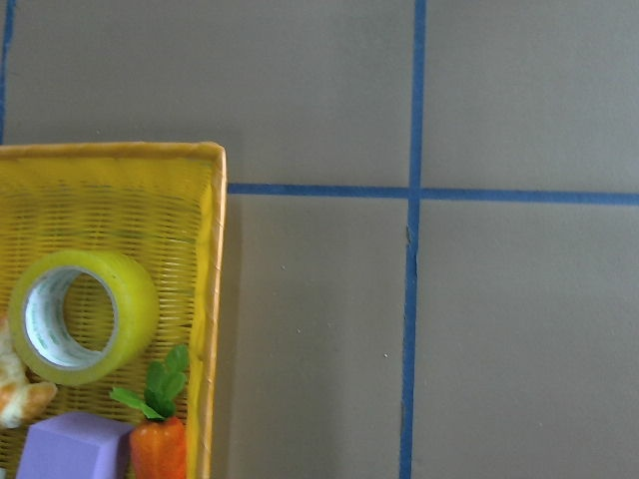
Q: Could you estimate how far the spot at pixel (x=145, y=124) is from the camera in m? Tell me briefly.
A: Maybe 0.436 metres.
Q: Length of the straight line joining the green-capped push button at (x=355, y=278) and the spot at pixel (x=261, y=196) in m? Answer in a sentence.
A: I can't see the green-capped push button here.
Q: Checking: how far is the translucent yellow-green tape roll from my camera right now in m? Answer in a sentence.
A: I'd say 0.423 metres.
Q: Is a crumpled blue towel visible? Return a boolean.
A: false
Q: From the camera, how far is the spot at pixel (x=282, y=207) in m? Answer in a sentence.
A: The spot at pixel (x=282, y=207) sits about 0.416 metres away.
